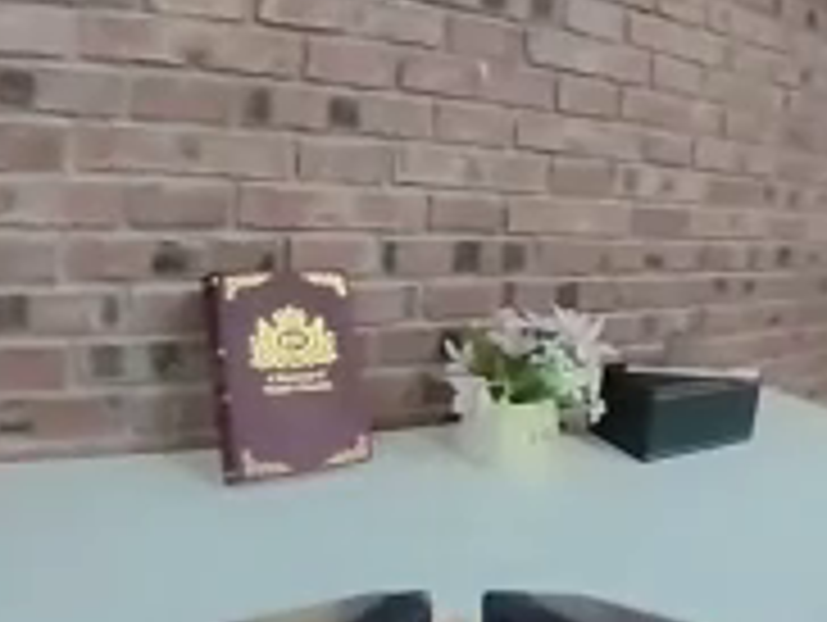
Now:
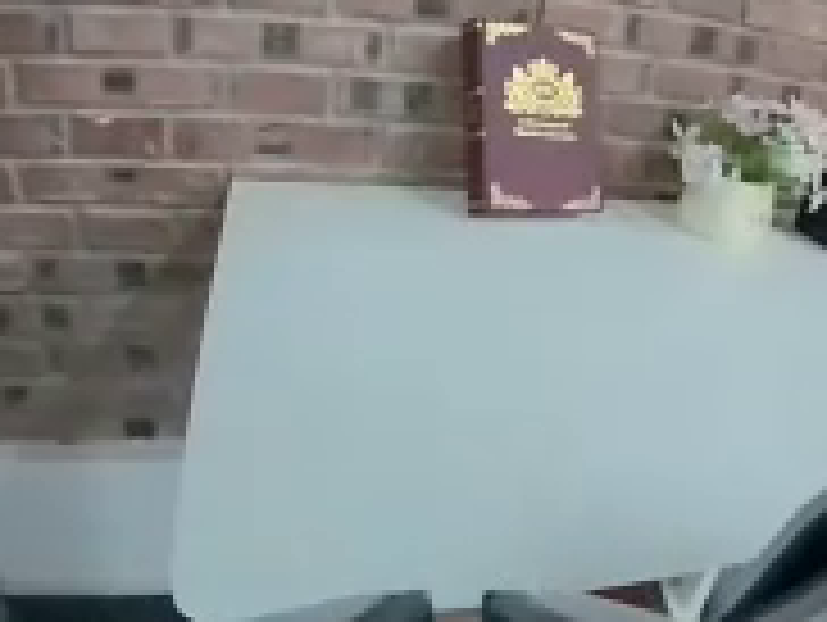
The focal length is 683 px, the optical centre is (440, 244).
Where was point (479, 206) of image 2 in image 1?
[233, 474]
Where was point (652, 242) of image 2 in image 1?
[430, 477]
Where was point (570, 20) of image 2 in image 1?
[317, 259]
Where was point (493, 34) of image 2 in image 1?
[232, 288]
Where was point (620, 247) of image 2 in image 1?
[395, 489]
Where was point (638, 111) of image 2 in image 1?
[408, 336]
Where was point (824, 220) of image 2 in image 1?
[610, 425]
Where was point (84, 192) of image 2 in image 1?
out of view
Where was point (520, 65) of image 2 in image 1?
[264, 318]
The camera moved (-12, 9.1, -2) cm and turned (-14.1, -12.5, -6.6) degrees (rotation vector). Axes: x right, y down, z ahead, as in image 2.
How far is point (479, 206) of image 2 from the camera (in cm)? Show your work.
Match in image 1: (233, 474)
Lens distortion: too large to triangulate
Depth: about 76.4 cm
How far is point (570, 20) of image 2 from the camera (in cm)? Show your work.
Match in image 1: (317, 259)
Lens distortion: too large to triangulate
Depth: about 83.6 cm
